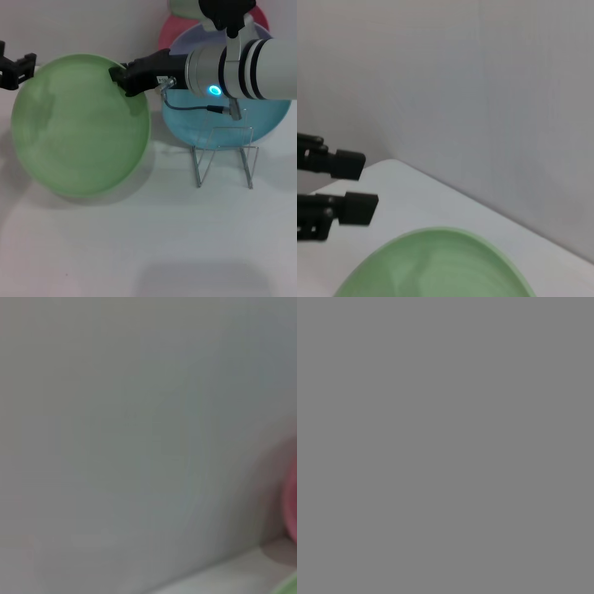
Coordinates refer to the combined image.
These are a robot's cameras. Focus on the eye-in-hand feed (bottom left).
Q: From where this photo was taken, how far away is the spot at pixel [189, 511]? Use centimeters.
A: 45.6 cm.
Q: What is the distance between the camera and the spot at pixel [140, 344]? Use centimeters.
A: 35.1 cm.
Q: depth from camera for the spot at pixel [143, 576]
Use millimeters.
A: 472 mm.
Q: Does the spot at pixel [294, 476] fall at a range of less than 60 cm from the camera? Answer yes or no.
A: Yes.
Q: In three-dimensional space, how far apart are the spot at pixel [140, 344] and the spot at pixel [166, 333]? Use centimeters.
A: 2.7 cm.
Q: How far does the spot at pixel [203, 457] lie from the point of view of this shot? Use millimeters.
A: 431 mm.
